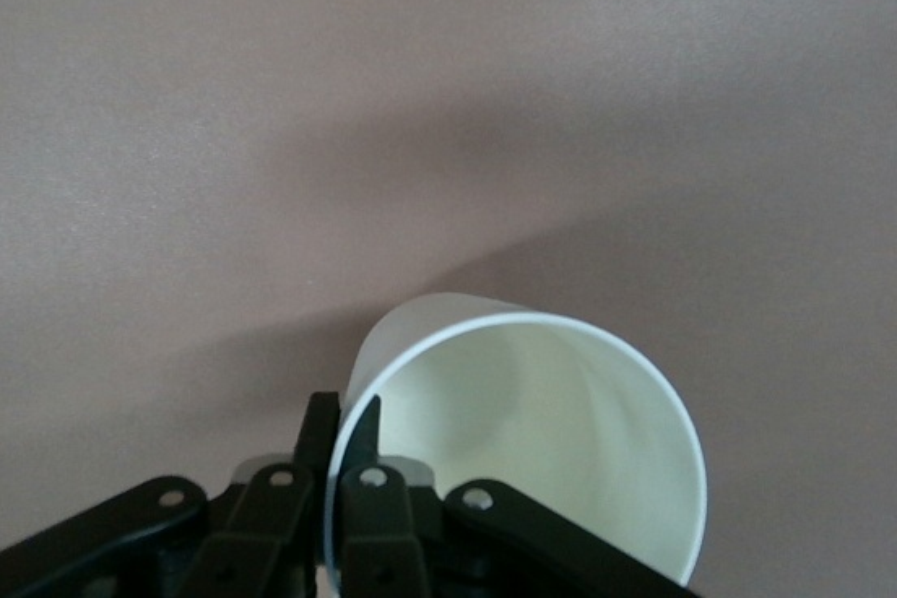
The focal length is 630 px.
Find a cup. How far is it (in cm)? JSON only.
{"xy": [527, 398], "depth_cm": 19.0}
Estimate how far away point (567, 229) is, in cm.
23.7
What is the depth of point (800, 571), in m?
0.255
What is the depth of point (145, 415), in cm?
23.2
